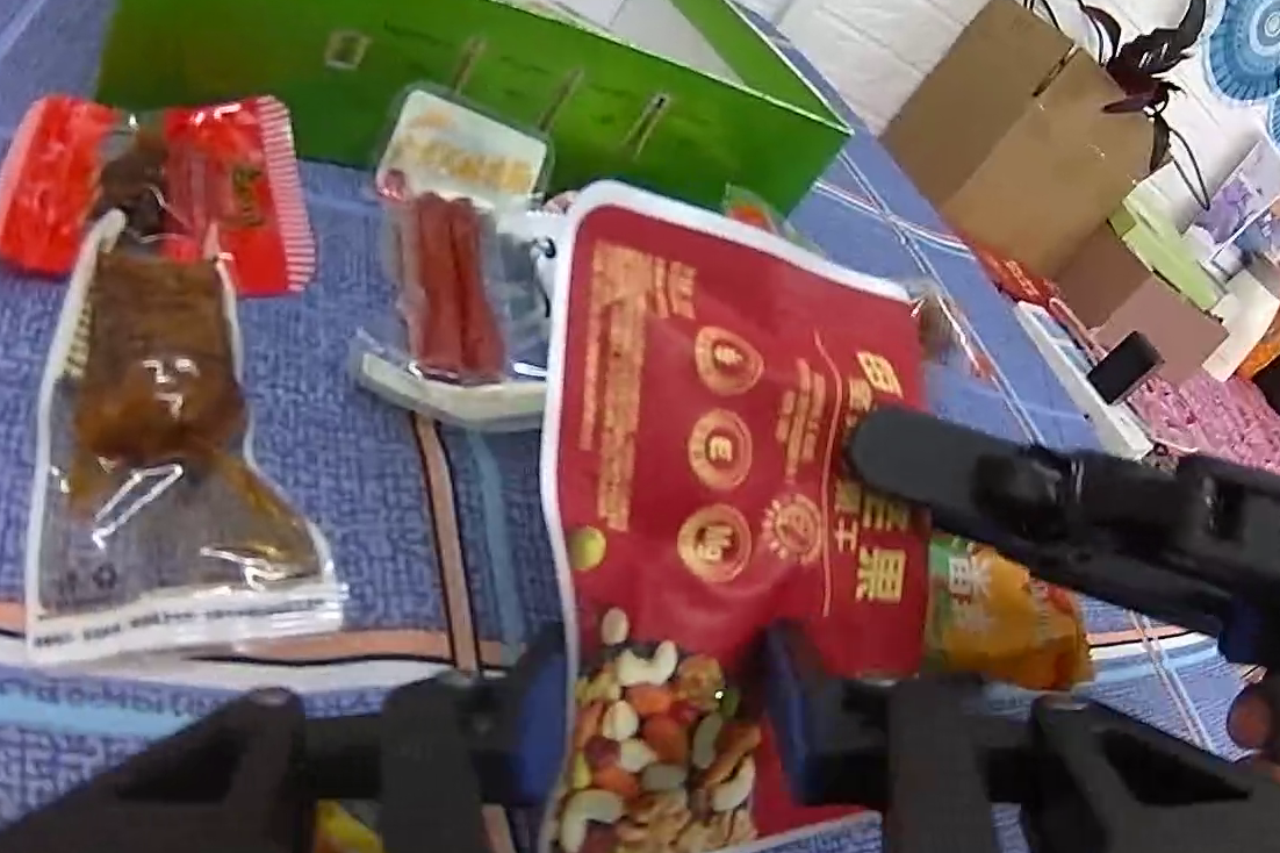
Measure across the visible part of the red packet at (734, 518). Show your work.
Physical size ≈ 12.4 cm
Endpoints: (734, 222), (736, 852)
Size in pixels = sqrt((736 - 734)^2 + (852 - 222)^2) = 630 px
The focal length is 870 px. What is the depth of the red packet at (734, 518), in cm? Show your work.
Distance = focal length * physical size / size in pixels = 870 * 12.4 / 630 = 17.1 cm
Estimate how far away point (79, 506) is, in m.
0.132
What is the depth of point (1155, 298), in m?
0.986
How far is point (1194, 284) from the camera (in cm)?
108.6
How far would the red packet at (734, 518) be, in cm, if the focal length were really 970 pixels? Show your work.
Distance = focal length * physical size / size in pixels = 970 * 12.4 / 630 = 19.1 cm
